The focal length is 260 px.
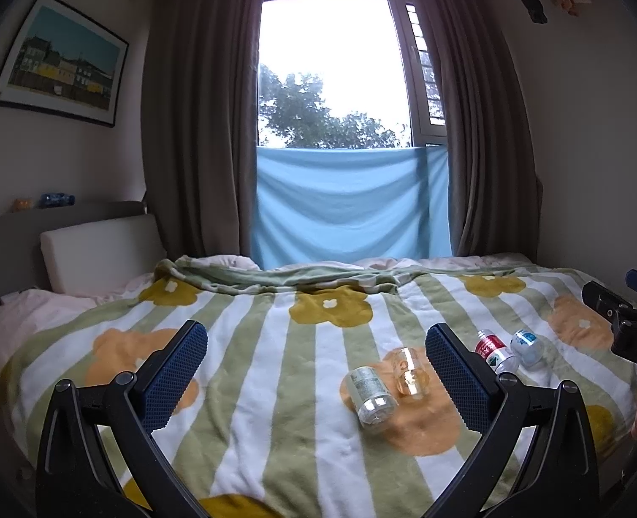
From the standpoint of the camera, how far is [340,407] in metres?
0.391

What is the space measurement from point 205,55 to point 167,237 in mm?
938

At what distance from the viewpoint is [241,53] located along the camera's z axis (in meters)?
0.942

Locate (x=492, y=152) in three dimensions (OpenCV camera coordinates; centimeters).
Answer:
(91.0, -54.5, 104.9)

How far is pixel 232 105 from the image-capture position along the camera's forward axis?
3.294 ft

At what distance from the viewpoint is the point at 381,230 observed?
1.345m

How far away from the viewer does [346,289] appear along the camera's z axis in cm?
83.6

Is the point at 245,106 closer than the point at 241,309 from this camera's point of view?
No

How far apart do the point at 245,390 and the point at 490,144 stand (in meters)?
1.467

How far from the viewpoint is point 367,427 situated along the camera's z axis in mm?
339

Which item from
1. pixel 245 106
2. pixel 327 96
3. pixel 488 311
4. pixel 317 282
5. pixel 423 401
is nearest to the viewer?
pixel 423 401

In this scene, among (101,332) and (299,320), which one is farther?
(299,320)

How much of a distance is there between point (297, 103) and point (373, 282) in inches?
40.38

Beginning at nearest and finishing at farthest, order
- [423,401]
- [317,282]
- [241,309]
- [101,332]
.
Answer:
[423,401]
[101,332]
[241,309]
[317,282]

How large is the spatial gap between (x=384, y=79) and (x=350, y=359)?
4.716 feet

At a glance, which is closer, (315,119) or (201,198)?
(201,198)

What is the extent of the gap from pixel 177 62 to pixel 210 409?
1.514m

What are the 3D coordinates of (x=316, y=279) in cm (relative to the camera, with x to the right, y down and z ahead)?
(-0.6, 7.0, 89.4)

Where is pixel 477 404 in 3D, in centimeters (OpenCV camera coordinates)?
(5.3, 4.9, 6.5)

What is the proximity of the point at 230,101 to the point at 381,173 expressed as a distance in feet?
2.756

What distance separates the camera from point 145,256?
978 millimetres

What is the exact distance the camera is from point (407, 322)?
0.658 metres

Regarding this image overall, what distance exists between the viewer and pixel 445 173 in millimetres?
1261
